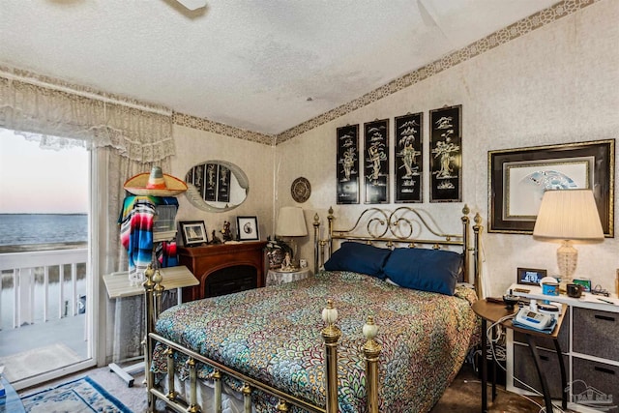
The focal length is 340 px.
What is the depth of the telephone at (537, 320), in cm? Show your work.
Edges: (517, 311), (555, 323)
Actual span across the view ≈ 22.7 cm
Span in the image = √((555 − 517)² + (323 − 311)²) = 40 px
Distance = focal length × actual span ÷ span in the image = 340 × 22.7 ÷ 40 = 192.9 cm
